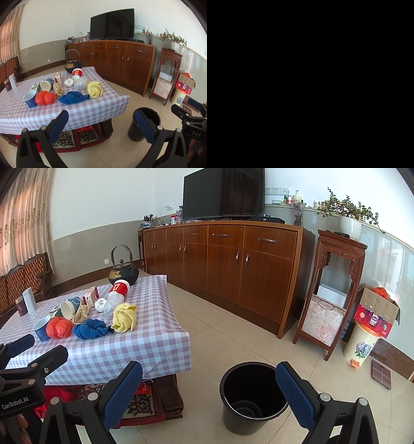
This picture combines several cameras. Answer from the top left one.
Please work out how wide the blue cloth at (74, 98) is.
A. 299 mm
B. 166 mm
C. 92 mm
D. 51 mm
D
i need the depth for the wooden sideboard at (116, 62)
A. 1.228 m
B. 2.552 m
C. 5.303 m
A
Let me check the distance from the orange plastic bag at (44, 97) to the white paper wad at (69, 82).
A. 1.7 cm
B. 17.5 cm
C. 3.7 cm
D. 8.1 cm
B
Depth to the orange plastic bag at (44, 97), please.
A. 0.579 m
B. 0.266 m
B
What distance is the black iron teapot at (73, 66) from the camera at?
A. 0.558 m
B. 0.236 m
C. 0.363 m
A
